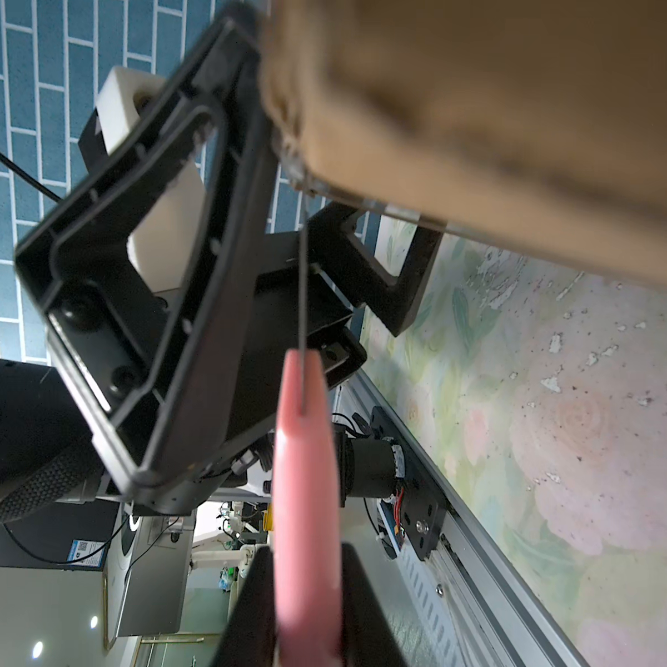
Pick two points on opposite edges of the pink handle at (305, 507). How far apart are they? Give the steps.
Real size ≈ 1.1 cm
Opposite edges: (273, 509), (338, 507)
Size in the image = √((338 − 273)² + (509 − 507)²) = 65 px
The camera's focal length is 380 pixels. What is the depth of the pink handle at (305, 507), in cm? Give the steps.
Depth = focal length × real size / size in the image = 380 × 1.1 / 65 = 6.4 cm
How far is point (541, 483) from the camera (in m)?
0.246
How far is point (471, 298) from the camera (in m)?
0.340
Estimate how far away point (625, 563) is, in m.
0.189
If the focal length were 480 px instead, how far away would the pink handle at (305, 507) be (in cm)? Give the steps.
Depth = focal length × real size / size in the image = 480 × 1.1 / 65 = 8.1 cm
